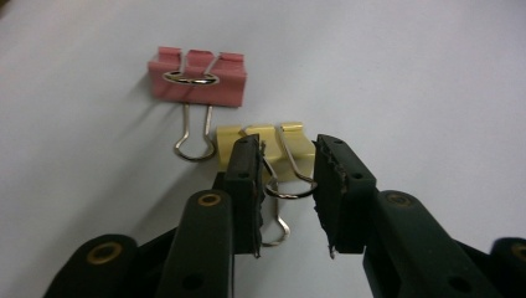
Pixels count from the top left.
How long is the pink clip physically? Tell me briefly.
About 4.0 cm.
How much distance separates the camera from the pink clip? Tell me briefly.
11.5 cm, roughly.
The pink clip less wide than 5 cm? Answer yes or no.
Yes
